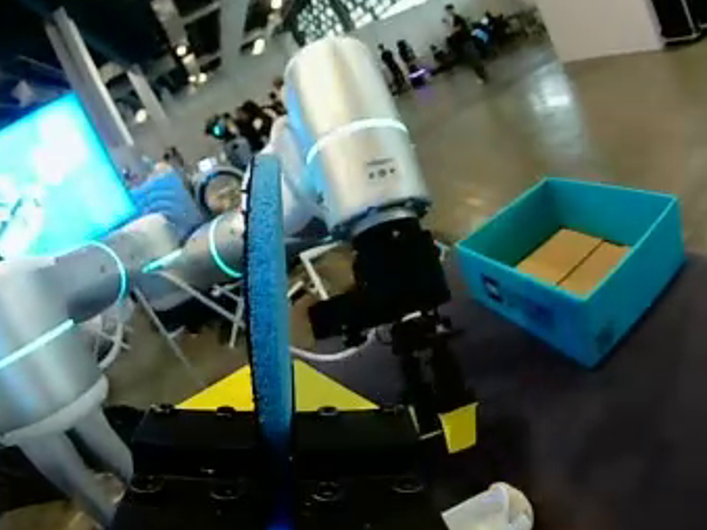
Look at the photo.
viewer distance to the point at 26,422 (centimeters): 32.0
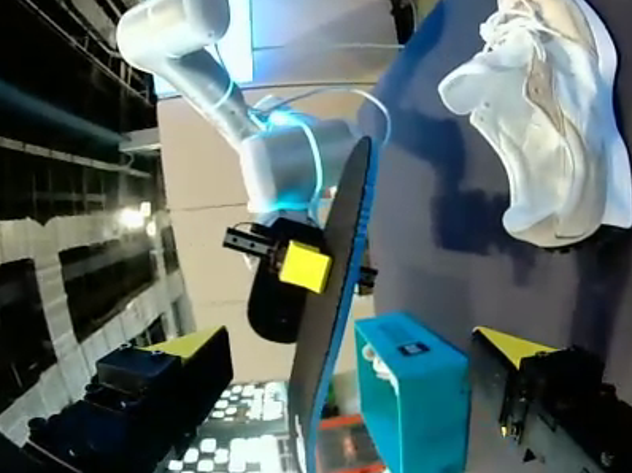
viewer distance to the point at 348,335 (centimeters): 275.0
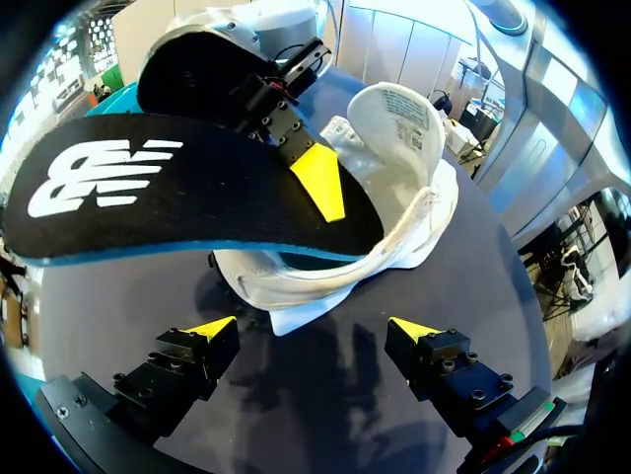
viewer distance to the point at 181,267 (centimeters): 19.4
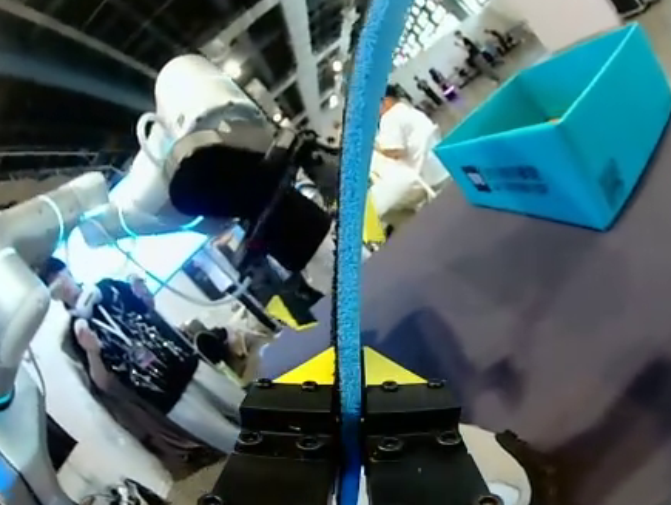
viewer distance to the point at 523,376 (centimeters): 24.8
